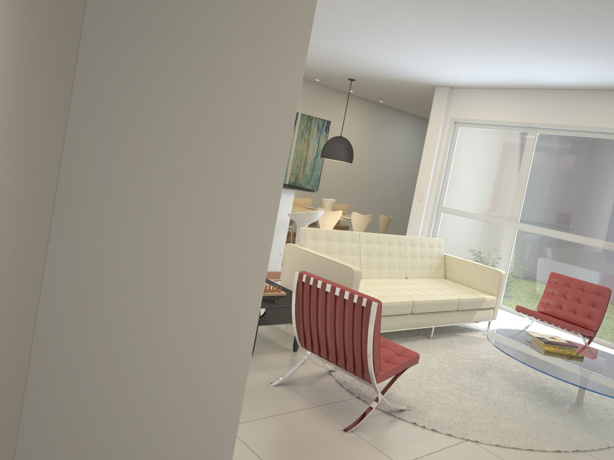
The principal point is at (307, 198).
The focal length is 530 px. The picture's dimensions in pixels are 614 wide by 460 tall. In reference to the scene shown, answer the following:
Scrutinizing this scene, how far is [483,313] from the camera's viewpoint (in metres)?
5.98

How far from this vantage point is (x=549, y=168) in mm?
7352

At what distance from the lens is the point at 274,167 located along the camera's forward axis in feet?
6.61

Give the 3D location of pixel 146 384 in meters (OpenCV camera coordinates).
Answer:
(-0.55, 0.64, 1.82)

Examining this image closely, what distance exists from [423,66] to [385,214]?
586 cm

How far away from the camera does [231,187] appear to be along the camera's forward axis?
1.91 metres

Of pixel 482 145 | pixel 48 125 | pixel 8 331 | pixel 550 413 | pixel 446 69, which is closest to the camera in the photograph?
pixel 48 125

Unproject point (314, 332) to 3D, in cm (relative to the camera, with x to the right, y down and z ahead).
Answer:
(5, 90, 358)

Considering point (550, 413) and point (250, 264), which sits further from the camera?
point (550, 413)

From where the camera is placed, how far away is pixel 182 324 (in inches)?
73.8

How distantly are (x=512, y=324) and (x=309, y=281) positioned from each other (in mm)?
4380

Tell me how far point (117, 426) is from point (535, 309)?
6.74 m

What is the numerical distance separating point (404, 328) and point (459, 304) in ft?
2.84

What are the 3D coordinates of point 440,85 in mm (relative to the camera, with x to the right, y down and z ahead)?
(2161, -1838, 8599)

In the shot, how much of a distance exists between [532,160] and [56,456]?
7.24 meters

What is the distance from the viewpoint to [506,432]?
359cm

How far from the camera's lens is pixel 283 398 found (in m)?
3.49

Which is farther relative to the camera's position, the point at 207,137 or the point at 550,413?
the point at 550,413

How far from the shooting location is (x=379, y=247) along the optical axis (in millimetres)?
5894

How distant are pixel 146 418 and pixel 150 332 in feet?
1.04

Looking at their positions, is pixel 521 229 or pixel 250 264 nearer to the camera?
pixel 250 264

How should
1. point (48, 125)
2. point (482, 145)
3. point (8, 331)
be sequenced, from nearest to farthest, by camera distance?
point (48, 125) < point (8, 331) < point (482, 145)

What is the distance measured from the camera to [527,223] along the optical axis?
7.50 m
